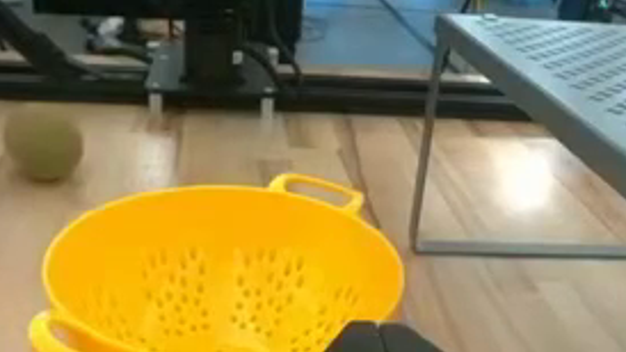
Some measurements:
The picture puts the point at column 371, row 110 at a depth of 0.77 m.
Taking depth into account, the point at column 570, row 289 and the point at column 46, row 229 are 0.34 m apart.
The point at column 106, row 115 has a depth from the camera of 0.70 m.
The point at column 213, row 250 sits 0.38 m from the camera.
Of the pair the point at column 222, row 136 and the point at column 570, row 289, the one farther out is the point at column 222, row 136.
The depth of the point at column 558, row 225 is 0.54 m.
